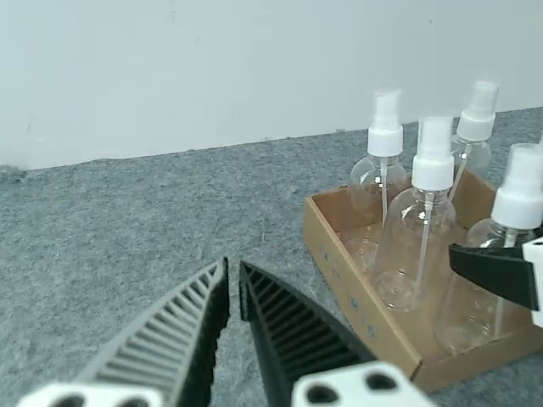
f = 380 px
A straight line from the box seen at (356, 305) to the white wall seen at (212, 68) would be 291 millimetres long.
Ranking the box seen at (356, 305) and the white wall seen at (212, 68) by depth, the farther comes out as the white wall.
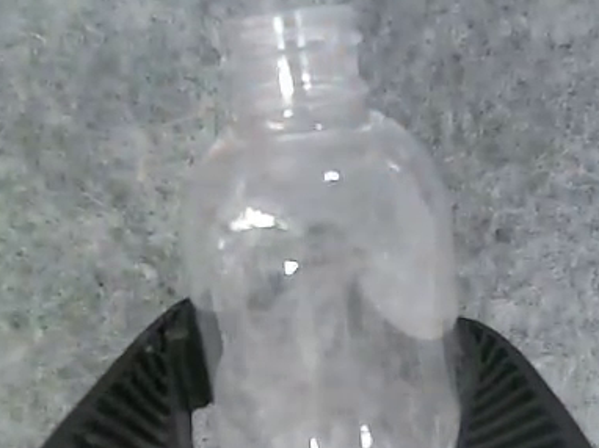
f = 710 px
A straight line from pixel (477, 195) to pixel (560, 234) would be 26 millimetres long.
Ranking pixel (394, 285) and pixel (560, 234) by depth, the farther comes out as pixel (560, 234).
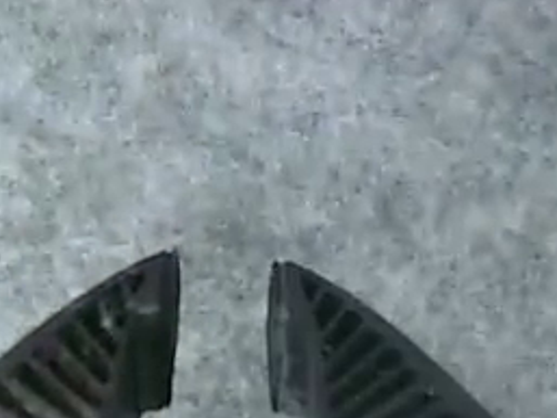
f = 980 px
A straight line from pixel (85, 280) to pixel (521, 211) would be 74 millimetres long.
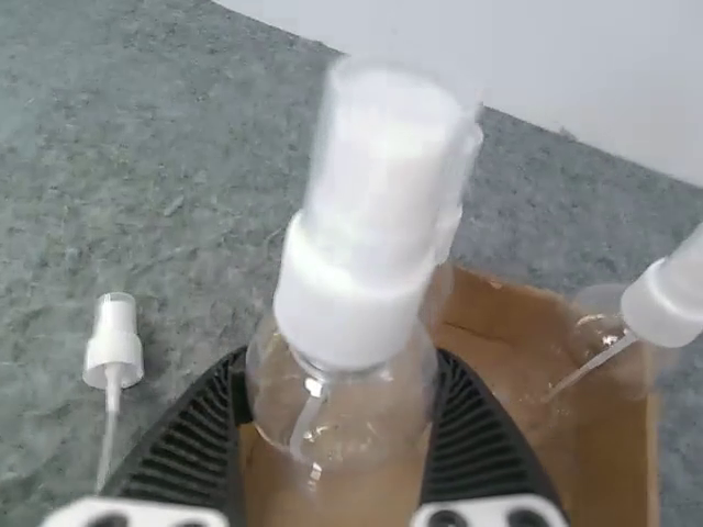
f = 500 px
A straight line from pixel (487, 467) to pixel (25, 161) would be 363 millimetres long.
